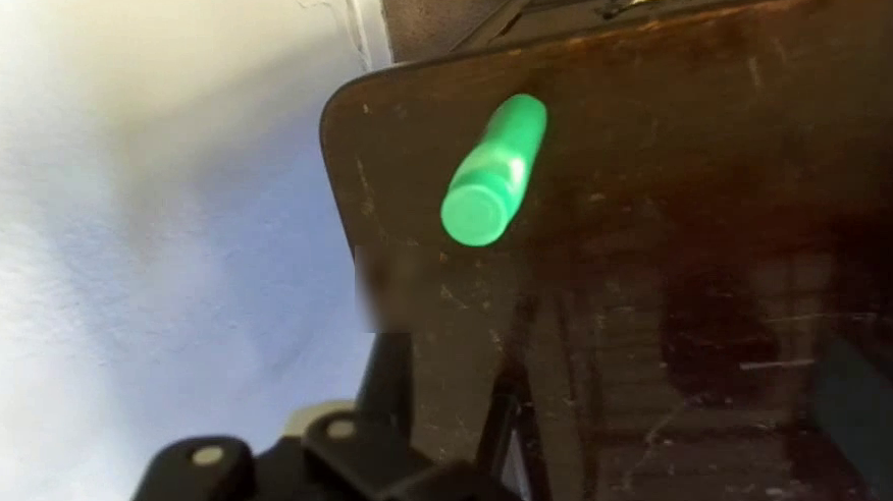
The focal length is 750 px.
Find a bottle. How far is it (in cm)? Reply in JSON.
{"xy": [496, 165], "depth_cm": 25.4}
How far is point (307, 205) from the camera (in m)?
0.844
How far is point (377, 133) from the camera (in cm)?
34.0
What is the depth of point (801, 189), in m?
0.319
